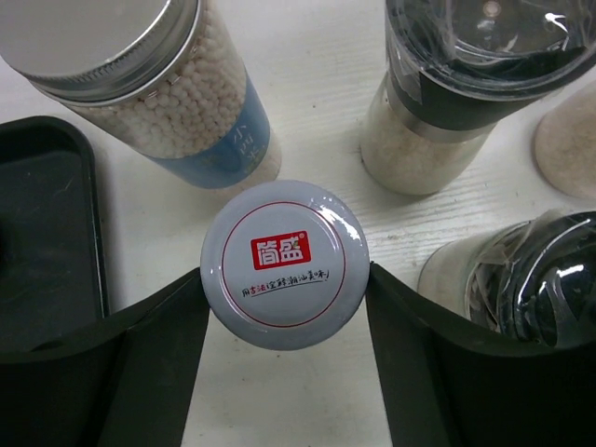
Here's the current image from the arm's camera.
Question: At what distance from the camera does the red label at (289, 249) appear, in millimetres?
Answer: The red label at (289, 249) sits about 124mm away.

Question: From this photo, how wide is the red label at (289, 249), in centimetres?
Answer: It measures about 1.0cm.

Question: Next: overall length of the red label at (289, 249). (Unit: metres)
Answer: 0.019m.

